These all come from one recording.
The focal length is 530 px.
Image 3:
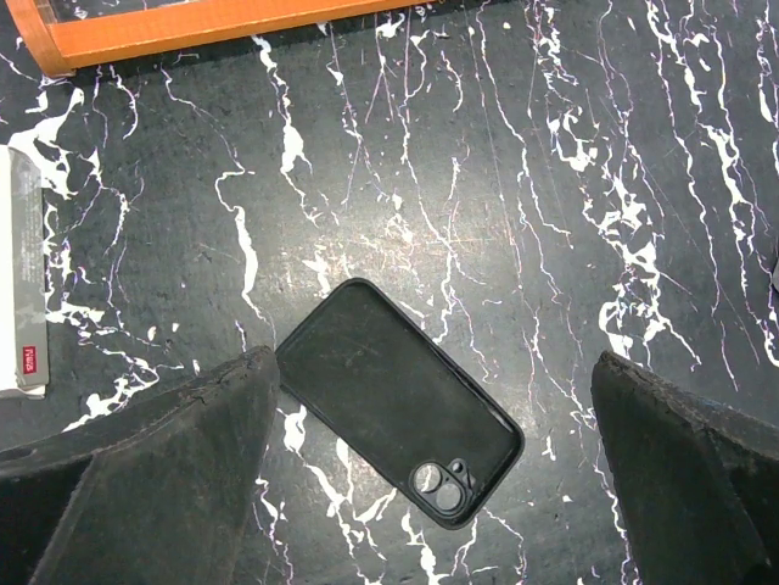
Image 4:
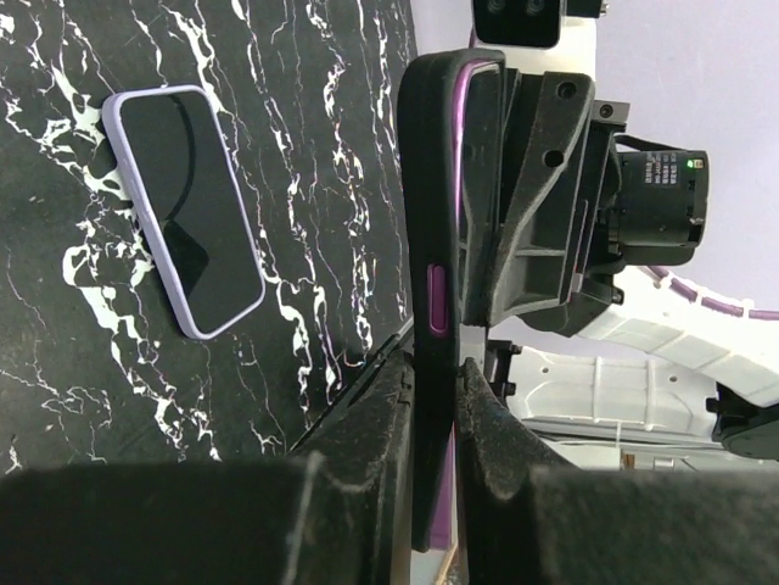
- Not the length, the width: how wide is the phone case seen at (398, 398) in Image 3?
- 7.6 cm
